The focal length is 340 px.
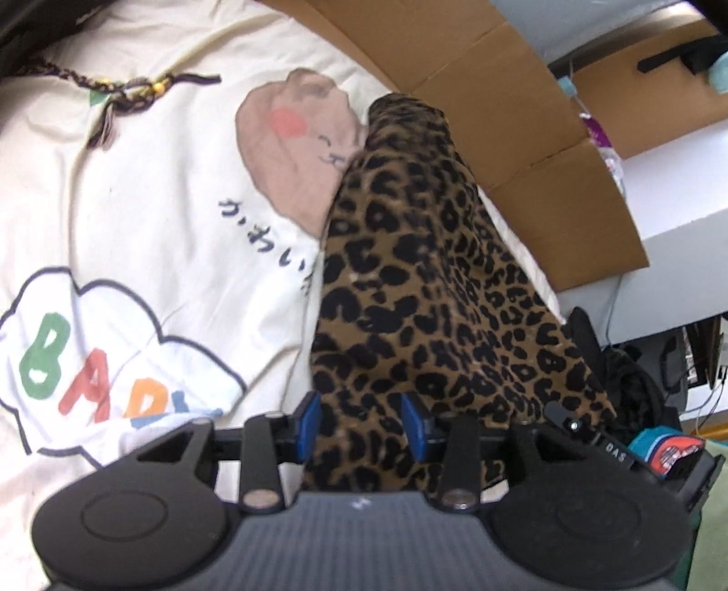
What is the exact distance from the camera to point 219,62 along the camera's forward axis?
8.55 inches

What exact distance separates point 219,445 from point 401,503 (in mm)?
55

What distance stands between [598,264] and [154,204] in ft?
2.051

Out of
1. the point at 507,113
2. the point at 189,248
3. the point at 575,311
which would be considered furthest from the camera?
the point at 575,311

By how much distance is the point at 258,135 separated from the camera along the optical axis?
0.231 metres

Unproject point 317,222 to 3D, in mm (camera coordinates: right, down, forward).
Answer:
(-34, -73, 245)

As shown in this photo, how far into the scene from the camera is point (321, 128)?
0.900ft

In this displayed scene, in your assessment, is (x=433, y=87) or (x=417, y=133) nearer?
(x=417, y=133)

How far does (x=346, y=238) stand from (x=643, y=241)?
0.516m

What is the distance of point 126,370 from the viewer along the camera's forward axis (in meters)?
0.131

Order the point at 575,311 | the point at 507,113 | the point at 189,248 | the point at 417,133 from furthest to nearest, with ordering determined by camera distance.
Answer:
1. the point at 575,311
2. the point at 507,113
3. the point at 417,133
4. the point at 189,248

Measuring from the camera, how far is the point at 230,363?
16.5cm

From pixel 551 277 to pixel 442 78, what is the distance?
0.403m

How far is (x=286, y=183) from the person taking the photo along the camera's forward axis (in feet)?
0.779

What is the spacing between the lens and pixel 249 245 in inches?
8.06

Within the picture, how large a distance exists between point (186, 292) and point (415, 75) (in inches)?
19.12

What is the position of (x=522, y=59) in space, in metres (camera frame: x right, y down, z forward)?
(0.231, -0.373, 0.327)

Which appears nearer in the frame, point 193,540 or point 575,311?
point 193,540

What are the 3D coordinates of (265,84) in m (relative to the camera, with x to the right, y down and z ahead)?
(-0.090, -0.219, 0.244)

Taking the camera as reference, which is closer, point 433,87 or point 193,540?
point 193,540

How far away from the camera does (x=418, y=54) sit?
0.390m

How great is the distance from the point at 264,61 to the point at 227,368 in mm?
298

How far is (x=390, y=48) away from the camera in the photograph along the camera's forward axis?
1.308 feet
